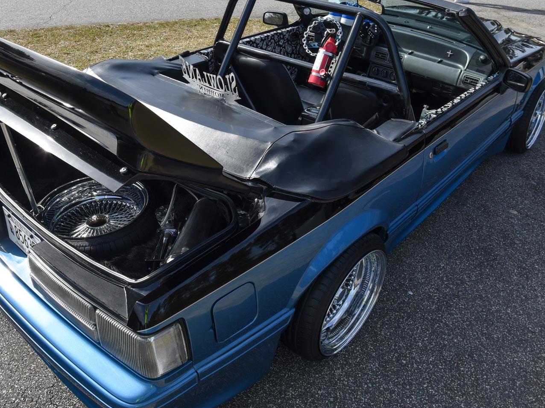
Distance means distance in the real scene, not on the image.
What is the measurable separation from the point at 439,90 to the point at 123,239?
251 cm

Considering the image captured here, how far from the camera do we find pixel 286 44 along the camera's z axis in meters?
3.72

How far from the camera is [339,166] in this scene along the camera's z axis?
73.9 inches

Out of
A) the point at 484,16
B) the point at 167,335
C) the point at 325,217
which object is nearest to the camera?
the point at 167,335

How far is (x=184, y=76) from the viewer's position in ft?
8.50

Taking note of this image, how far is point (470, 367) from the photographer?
2.31 m

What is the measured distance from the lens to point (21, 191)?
2349mm

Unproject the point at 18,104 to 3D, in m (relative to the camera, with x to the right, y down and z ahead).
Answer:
(-0.98, -0.38, 1.72)

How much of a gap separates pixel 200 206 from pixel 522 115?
10.5 feet

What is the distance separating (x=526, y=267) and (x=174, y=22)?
635 centimetres

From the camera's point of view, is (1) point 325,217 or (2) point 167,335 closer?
(2) point 167,335

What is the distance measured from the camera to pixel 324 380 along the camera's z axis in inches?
87.2

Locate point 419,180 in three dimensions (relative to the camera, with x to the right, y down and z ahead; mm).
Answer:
(810, -130, 2541)

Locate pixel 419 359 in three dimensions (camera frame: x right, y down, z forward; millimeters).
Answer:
(740, 788, 2331)

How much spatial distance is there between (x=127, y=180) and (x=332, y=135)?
0.93 m

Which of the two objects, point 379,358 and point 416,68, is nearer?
point 379,358

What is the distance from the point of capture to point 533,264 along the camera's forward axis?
9.77ft

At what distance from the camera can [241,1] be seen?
360 inches

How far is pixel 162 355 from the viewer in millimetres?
1498

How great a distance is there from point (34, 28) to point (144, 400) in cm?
685

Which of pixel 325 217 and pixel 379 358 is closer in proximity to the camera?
pixel 325 217

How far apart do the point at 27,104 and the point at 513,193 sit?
136 inches

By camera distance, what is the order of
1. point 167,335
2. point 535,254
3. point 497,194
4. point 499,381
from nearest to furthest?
point 167,335
point 499,381
point 535,254
point 497,194
